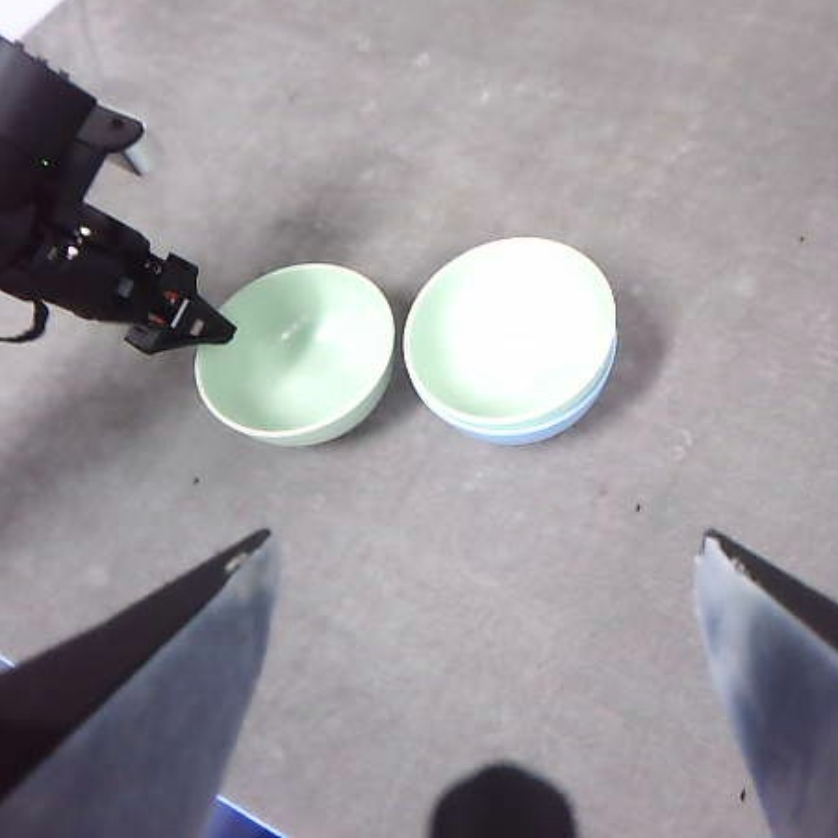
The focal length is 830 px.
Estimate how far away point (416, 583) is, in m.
0.512
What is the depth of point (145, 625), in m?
0.095
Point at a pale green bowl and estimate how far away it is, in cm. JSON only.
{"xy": [303, 369], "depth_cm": 59.5}
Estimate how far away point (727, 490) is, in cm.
50.9
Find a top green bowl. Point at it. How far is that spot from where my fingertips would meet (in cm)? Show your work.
Where the fingertips would meet: pixel (488, 551), depth ≈ 13.4 cm
Top green bowl: pixel (508, 329), depth ≈ 57.6 cm
Ahead = object depth - fingertip depth = 57.6 - 13.4 = 44.2 cm
Right of the fingertips ≈ 1.4 cm
Down from the fingertips ≈ -6.8 cm
Total distance = sqrt(ahead^2 + right^2 + down^2) = sqrt(44.2^2 + 1.4^2 + (-6.8)^2) = 44.7 cm
